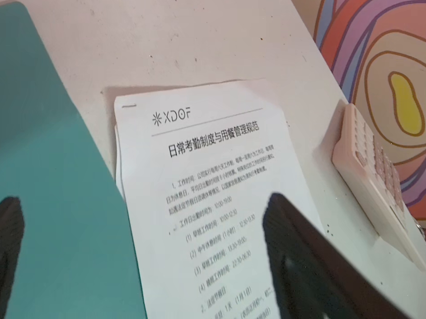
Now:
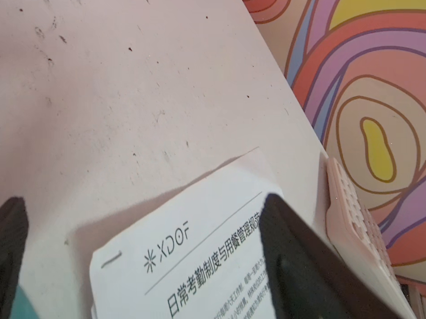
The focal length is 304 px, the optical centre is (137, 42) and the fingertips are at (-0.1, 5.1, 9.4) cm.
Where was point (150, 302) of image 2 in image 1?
[155, 141]
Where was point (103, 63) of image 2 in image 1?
out of view
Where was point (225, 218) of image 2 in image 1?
[223, 116]
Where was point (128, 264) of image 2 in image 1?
[140, 113]
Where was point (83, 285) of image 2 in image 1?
[110, 115]
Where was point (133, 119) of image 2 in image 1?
[152, 34]
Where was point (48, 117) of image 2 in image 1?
[92, 21]
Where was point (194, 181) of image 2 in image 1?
[199, 85]
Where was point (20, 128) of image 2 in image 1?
[74, 24]
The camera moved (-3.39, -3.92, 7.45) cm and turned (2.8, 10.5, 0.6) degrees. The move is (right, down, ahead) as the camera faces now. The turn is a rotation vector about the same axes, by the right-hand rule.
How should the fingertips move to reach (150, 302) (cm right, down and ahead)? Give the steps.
Match in image 1: (155, 141)
Lens distortion: small
Corrected for the turn = (155, 141) rotated by (-2.8, -10.5, -0.6) degrees = (100, 158)
Parallax in y = 158 - 302 = -144 px
Pixels from centre = 158 - 42 = 116 px
Depth = (focal length · move down - pixels from centre · move ahead) / parallax = (304 · (-3.92) - 116 · 7.45) / (-144) = (-1191.68 - 864.2) / (-144) = -2055.88 / (-144) = 14.3 cm
Right of the camera ≈ 0.6 cm
Down from the camera ≈ 11.5 cm
Offset = (right, down, depth) - fingertips = (0.6, 11.5, 14.3) - (-0.1, 5.1, 9.4) = (0.7, 6.4, 4.9) cm
If I closed now, would that point be between the fingertips? no
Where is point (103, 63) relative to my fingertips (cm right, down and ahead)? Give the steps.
Match in image 1: out of view, so can't triangulate
Estimated depth ≈ 19.4 cm
Right of the camera = (x - centre x) · depth / focal length = (103 - 137) · 19.4 / 304 = -2.2 cm
Down from the camera = (y - centre y) · depth / focal length = (63 - 42) · 19.4 / 304 = 1.3 cm
Offset = (right, down, depth) - fingertips = (-2.2, 1.3, 19.4) - (-0.1, 5.1, 9.4) = (-2.1, -3.8, 10.0) cm
If I closed now, would that point be between the fingertips? no
